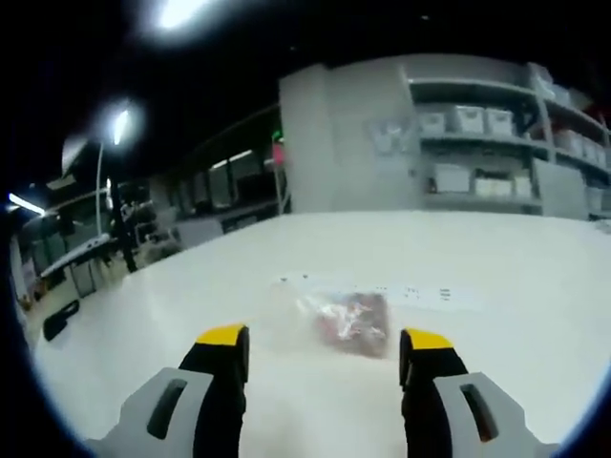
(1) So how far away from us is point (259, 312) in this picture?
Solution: 0.24 m.
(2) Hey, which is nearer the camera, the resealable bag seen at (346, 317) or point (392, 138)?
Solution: The resealable bag seen at (346, 317).
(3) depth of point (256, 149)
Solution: 3.27 m.
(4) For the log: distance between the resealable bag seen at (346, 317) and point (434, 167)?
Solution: 2.37 m.
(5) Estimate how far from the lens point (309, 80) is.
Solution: 2.36 m.
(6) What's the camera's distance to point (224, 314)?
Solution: 0.23 m.
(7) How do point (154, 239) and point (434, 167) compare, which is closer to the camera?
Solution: Point (434, 167).
